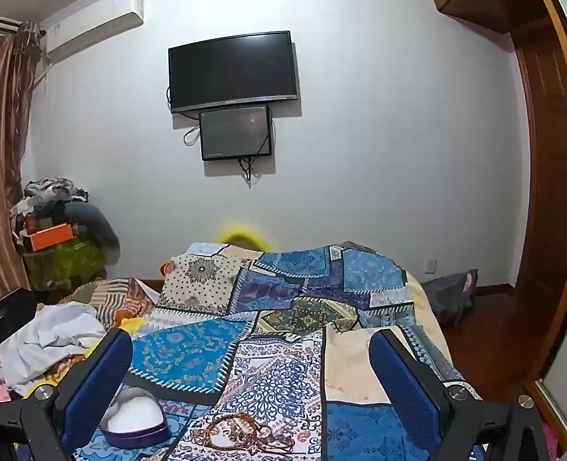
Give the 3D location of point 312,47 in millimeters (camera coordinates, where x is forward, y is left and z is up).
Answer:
(1411, -206, 1079)

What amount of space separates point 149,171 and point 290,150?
0.873m

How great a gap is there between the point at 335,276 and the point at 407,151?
1.075 metres

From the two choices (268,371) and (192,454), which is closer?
(192,454)

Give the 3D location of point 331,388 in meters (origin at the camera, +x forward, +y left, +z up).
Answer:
(0.348, -0.074, -0.218)

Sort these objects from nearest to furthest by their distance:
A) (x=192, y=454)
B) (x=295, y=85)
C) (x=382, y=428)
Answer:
(x=192, y=454)
(x=382, y=428)
(x=295, y=85)

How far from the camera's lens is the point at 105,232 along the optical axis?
1.578 meters

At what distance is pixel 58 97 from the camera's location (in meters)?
1.460

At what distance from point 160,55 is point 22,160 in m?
1.366

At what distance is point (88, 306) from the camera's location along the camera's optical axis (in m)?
0.941

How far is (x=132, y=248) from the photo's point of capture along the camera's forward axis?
1722mm

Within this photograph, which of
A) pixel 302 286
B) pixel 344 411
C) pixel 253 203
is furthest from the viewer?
pixel 253 203

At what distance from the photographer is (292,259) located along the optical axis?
1.007 m

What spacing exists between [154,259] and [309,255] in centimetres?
119.0

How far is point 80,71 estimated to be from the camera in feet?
4.670

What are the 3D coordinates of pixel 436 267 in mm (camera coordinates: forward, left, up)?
(1699, -1044, -227)

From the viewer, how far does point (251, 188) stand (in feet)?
5.325

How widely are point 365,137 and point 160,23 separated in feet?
4.945

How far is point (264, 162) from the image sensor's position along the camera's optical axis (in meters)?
1.585

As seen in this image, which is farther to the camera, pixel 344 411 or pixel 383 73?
pixel 383 73

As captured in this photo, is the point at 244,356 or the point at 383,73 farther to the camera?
the point at 383,73

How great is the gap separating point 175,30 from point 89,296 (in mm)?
1652

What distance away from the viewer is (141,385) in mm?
368
